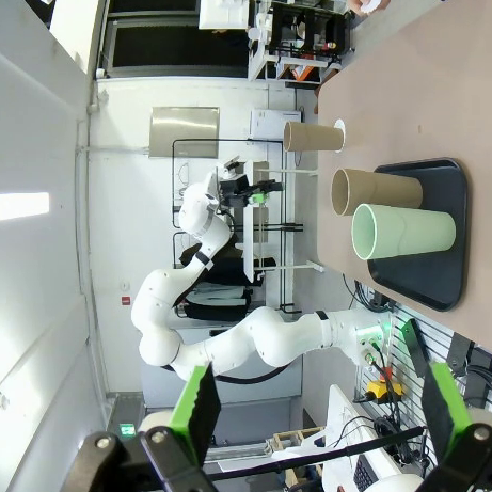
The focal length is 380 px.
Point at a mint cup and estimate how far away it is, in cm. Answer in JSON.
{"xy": [385, 231], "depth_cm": 55.0}
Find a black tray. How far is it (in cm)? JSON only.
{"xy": [426, 278], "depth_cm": 69.3}
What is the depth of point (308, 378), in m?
4.390
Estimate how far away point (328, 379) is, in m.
3.804
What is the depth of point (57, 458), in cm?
260.4
